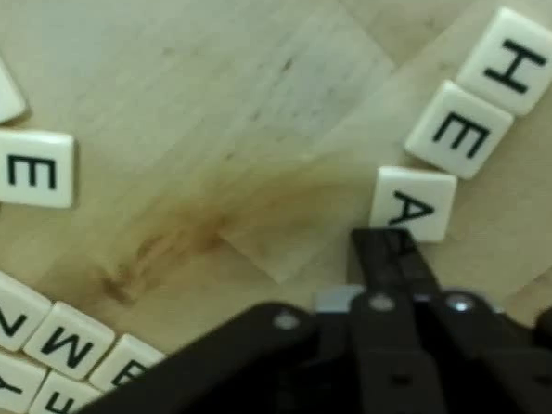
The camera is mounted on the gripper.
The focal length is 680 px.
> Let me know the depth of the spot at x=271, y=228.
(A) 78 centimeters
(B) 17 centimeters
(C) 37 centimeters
B
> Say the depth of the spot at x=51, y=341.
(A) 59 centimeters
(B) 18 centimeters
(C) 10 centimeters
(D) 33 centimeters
B
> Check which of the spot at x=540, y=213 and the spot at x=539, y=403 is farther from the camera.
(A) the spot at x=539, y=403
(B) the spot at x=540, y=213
B
